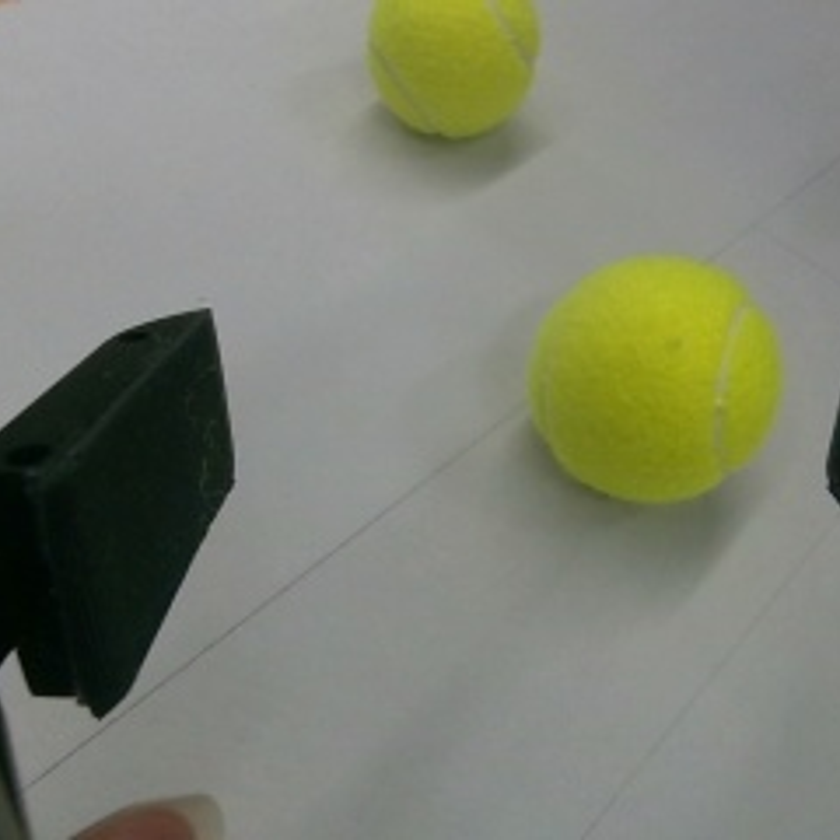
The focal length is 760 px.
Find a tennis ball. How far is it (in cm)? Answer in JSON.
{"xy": [656, 365], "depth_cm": 17.8}
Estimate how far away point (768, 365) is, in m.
0.190
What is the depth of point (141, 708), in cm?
17.3
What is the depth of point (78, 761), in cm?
16.6
